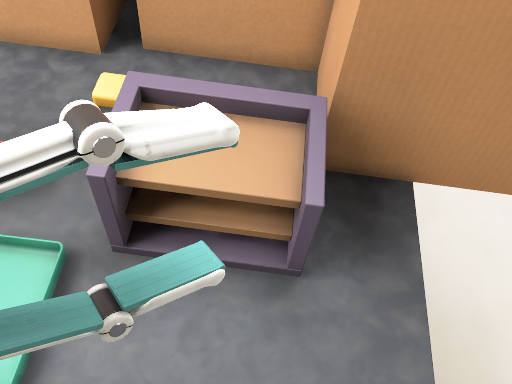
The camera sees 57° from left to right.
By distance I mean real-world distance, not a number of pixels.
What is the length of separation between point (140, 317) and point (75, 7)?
1.644ft

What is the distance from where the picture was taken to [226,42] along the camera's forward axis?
0.806 m

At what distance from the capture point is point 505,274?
148.9cm

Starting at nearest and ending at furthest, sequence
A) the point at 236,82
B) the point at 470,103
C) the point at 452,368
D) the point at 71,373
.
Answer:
1. the point at 71,373
2. the point at 470,103
3. the point at 236,82
4. the point at 452,368

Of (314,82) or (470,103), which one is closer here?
(470,103)

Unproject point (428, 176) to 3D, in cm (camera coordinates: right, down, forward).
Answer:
(25.1, -2.3, 69.2)

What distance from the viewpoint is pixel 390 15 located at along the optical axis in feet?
1.619

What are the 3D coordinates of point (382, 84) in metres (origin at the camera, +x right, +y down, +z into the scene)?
(0.151, -0.128, 0.567)

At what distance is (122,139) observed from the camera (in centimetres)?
17.7

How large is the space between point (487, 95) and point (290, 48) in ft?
1.138

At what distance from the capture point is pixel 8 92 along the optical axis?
2.455 feet

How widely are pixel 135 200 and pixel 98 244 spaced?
8.7 cm

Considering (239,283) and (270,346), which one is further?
(239,283)

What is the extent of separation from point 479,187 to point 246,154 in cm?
37.9

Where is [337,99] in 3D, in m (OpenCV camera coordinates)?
(0.102, -0.115, 0.593)

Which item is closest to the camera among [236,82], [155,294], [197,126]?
[197,126]

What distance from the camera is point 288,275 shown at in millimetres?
600

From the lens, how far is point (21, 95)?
0.747 m

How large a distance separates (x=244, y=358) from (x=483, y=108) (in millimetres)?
413

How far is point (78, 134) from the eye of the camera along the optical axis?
0.564ft

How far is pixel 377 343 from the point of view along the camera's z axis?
558mm

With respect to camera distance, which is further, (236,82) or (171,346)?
(236,82)

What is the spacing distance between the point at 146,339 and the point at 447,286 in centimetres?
115.8
